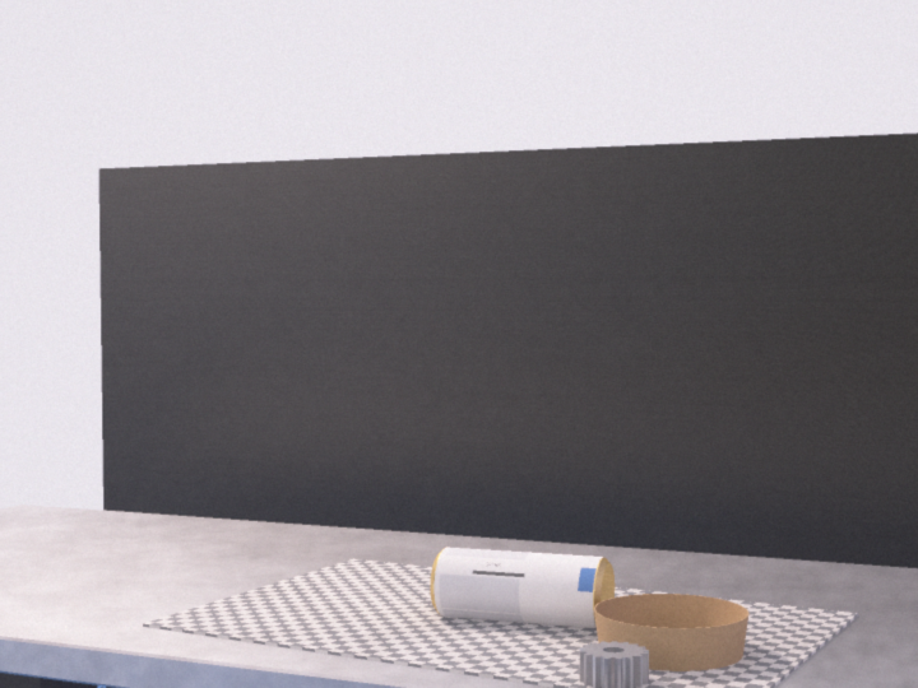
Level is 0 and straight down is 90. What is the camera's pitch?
2 degrees

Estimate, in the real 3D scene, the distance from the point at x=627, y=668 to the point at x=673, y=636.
53 millimetres

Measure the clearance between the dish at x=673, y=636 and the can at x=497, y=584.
12 millimetres

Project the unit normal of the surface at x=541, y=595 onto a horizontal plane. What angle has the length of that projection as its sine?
89 degrees

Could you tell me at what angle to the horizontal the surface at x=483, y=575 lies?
62 degrees

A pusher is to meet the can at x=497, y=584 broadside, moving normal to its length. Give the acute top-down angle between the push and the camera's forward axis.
20 degrees

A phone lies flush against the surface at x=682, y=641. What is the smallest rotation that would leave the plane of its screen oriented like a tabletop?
82 degrees

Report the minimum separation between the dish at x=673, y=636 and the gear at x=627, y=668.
11 millimetres

